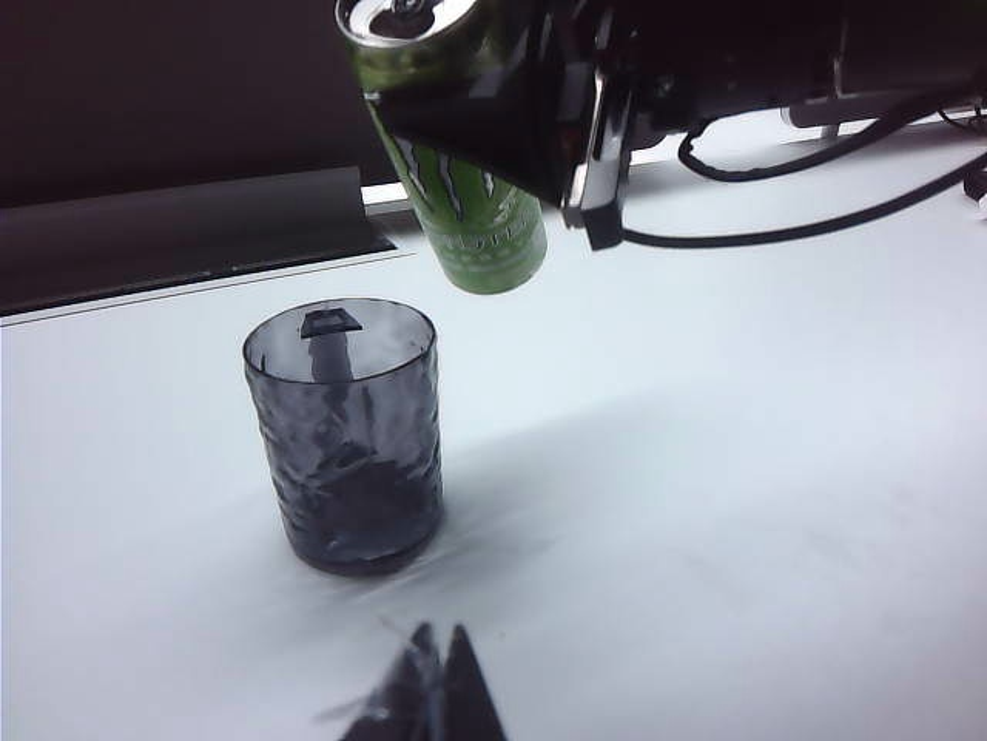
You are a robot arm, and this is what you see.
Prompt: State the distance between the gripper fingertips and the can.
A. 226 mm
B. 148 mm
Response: A

